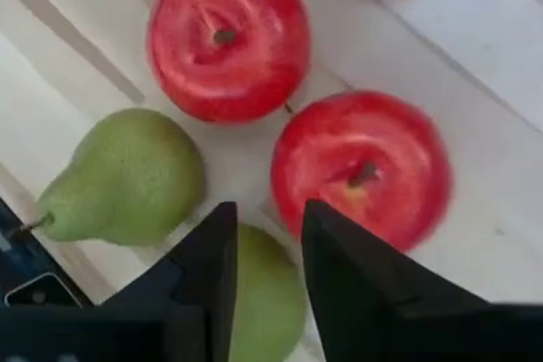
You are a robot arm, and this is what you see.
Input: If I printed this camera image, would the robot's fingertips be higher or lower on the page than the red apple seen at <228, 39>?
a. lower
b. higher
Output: a
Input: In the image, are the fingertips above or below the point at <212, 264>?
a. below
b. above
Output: b
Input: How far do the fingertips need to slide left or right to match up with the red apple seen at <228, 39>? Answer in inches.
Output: 0.4 in to the left
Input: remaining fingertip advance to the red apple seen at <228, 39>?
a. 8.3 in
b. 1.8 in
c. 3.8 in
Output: c
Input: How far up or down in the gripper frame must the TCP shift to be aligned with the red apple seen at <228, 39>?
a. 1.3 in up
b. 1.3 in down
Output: a
